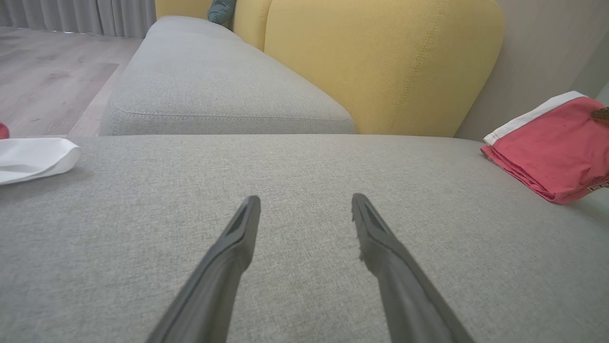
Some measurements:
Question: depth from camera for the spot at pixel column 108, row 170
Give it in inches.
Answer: About 7.5 in

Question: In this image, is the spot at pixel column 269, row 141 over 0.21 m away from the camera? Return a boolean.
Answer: True

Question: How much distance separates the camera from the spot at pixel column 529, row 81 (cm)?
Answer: About 55.4 cm

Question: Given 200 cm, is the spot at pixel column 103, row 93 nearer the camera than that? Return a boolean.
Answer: True

